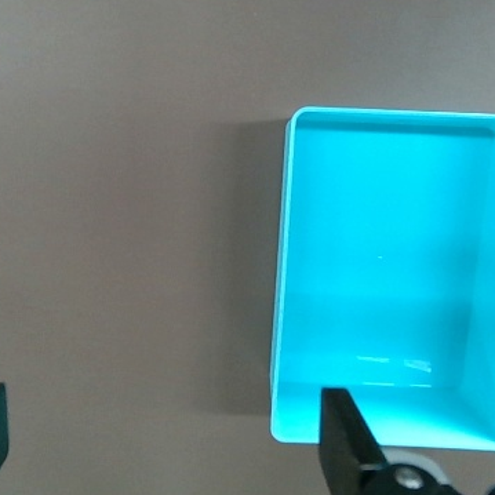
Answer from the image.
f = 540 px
To reach the bin near (283, 269), the hand has to go right.
Counting only the direction the gripper points, the bin near (283, 269) is ahead of the jaw tips by 13.0 in.
